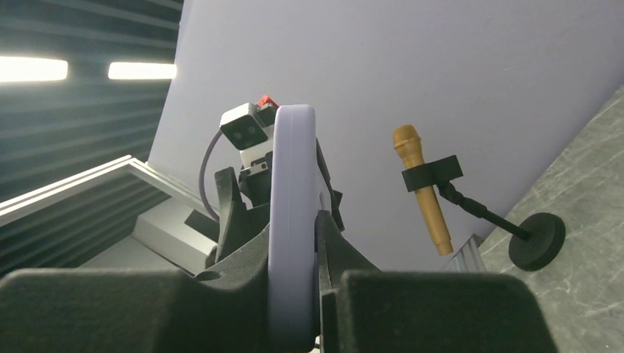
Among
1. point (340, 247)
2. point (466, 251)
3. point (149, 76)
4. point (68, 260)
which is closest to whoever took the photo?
point (340, 247)

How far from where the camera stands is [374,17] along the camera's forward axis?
0.662 meters

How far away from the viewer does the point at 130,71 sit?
233.2 cm

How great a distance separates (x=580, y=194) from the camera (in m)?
0.520

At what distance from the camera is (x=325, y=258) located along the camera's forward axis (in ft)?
0.285

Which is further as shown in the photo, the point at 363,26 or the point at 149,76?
the point at 149,76

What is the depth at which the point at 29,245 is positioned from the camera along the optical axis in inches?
102.65

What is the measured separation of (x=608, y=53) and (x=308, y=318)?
2.568 feet

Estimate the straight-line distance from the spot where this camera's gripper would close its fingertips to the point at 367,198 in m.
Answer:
0.665

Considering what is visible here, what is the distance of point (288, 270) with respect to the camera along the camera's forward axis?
81 mm

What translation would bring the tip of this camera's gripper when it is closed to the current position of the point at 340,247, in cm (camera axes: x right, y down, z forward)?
(1.2, 0.3, -5.4)

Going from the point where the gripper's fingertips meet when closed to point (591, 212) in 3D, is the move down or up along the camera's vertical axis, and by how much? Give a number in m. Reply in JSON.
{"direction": "down", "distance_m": 0.038}

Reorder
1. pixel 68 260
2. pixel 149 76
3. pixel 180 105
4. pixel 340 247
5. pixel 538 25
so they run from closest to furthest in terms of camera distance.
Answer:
pixel 340 247, pixel 538 25, pixel 180 105, pixel 149 76, pixel 68 260

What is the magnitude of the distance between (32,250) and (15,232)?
279 mm

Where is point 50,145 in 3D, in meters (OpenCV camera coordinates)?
(-1.956, -0.218, 2.309)

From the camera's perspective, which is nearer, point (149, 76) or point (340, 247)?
point (340, 247)

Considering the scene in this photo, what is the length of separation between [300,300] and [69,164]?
3.159 metres

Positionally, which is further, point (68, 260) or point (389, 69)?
point (68, 260)

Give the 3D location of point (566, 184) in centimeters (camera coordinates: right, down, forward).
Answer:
(44.3, 1.8, 56.3)

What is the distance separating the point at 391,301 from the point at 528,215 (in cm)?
71.7

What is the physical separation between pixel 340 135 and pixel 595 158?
479 millimetres

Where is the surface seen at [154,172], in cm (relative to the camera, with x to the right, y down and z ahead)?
(-47.5, -0.8, 92.2)

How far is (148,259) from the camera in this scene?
135.99 inches

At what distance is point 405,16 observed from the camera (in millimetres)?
648

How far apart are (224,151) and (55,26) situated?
191.8cm

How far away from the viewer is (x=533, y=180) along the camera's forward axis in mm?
681

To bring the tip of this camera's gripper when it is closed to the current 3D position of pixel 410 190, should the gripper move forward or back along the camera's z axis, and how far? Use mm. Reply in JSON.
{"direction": "forward", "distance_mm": 409}
